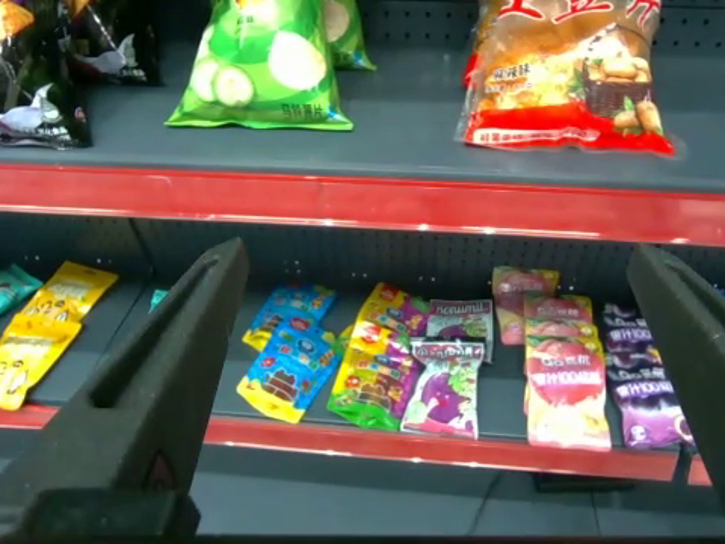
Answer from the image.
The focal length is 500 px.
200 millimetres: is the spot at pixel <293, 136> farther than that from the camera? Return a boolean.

true

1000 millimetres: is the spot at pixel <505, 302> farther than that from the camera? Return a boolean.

false

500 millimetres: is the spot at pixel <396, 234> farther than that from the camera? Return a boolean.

true

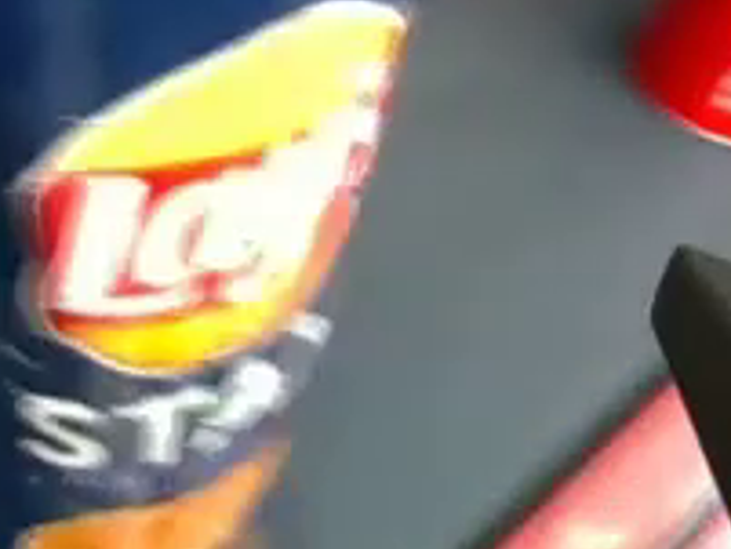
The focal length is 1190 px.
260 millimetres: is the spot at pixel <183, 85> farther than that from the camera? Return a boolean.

false

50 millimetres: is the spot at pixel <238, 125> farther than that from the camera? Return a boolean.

true

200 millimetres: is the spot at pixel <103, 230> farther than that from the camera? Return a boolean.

false

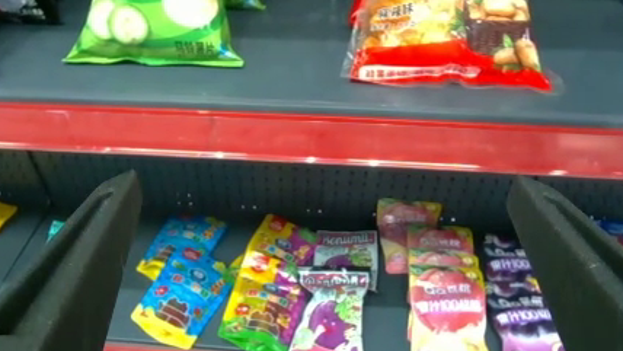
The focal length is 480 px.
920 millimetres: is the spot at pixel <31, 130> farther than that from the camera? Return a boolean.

false

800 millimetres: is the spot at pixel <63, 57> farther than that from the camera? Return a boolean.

false

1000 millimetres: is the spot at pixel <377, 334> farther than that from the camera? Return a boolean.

false

